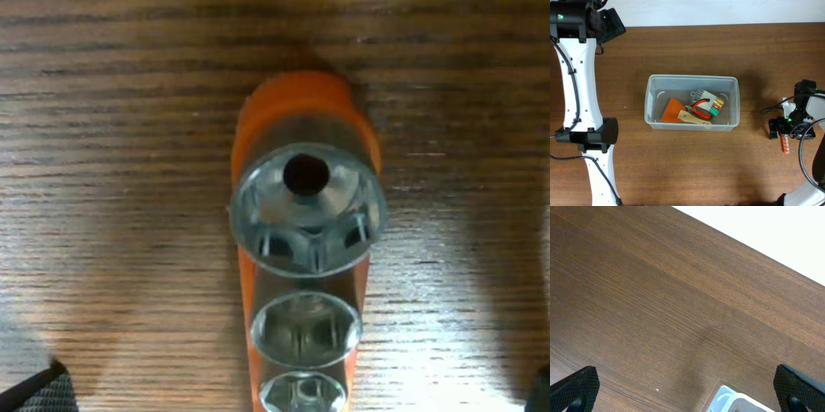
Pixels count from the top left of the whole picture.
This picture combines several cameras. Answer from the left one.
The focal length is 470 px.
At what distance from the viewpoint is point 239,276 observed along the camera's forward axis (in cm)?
8.1

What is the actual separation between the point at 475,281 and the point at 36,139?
0.073m

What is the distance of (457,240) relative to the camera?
0.075 metres

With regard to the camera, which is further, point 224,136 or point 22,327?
point 22,327

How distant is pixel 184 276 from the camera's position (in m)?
0.081

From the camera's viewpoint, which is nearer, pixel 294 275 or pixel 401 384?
pixel 294 275

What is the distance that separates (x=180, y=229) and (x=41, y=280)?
0.028 meters

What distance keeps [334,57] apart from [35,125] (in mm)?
43

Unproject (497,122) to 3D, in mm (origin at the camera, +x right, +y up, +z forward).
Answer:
(31, 12, 64)

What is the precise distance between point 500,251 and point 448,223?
0.037ft

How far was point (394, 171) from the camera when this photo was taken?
0.069 metres

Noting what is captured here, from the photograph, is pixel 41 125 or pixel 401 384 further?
pixel 401 384

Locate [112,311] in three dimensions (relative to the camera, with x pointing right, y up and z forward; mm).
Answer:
(-30, -19, 87)

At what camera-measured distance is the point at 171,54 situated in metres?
0.062

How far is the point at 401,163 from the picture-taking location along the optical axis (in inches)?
2.67

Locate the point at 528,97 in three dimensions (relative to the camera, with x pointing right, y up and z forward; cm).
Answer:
(3.4, 1.5, 6.2)

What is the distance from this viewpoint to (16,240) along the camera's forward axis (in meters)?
0.079

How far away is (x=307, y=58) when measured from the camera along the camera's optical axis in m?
0.061

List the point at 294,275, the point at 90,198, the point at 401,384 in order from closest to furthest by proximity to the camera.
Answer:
the point at 294,275 < the point at 90,198 < the point at 401,384

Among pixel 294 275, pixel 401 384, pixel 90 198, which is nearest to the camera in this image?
pixel 294 275

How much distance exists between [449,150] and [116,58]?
1.85 inches

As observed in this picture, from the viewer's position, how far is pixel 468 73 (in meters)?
0.061
